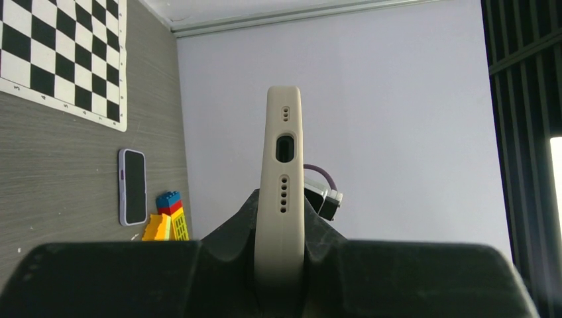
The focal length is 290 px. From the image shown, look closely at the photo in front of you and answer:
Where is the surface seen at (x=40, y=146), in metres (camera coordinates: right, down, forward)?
(-0.336, -0.019, 0.396)

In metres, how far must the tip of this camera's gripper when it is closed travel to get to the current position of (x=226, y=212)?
0.774

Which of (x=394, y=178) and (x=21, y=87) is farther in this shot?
(x=394, y=178)

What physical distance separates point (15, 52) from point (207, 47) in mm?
583

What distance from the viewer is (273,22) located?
2.877 feet

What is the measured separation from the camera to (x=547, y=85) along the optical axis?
197.3 centimetres

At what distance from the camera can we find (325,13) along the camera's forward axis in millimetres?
863

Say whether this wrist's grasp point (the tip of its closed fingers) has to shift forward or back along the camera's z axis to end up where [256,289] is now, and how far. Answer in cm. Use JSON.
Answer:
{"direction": "back", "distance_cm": 6.9}

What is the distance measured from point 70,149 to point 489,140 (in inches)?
40.25

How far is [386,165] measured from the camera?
856mm

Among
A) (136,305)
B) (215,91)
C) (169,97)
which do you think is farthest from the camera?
(215,91)

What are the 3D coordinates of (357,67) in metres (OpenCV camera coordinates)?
(0.232, -0.279, 0.867)

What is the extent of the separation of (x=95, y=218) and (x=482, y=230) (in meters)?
0.978

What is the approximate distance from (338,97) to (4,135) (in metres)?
0.750

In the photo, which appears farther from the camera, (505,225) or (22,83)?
(505,225)

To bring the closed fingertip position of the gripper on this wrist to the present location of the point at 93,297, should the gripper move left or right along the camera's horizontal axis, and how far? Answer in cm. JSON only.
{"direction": "left", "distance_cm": 1.7}

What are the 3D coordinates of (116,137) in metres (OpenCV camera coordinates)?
(-0.324, -0.044, 0.559)

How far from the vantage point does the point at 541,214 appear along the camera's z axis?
6.988 ft

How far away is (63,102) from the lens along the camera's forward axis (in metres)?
0.442

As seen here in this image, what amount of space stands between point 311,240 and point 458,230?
3.063 ft

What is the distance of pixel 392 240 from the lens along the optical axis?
852 millimetres

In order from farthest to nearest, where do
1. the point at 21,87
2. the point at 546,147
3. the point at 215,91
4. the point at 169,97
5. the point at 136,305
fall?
1. the point at 546,147
2. the point at 215,91
3. the point at 169,97
4. the point at 21,87
5. the point at 136,305

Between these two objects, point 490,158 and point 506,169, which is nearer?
point 490,158

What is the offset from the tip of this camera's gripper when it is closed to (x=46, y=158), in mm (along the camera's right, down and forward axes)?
(-331, -20, 254)

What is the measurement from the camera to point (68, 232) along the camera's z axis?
426mm

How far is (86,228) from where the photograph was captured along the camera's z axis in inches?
18.13

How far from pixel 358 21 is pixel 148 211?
2.594 feet
